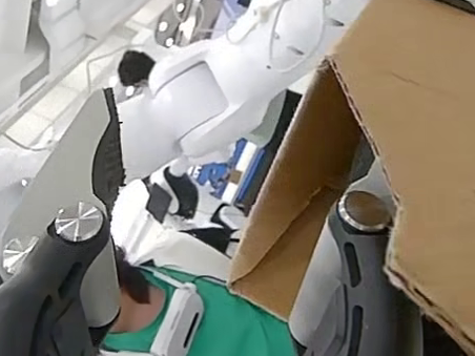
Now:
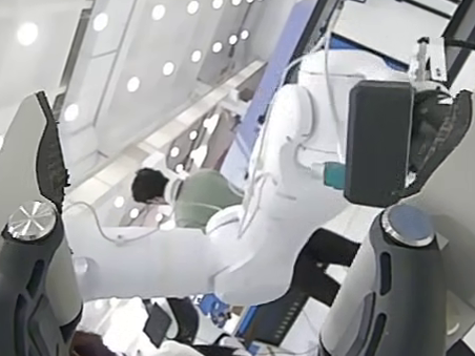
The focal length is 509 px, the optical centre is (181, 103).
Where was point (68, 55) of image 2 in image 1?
out of view
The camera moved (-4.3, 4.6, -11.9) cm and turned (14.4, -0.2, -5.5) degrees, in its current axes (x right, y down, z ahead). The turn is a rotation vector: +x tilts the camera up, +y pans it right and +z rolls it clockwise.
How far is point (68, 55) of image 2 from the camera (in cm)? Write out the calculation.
Match in image 1: out of view, so can't triangulate
Depth ≈ 512.3 cm
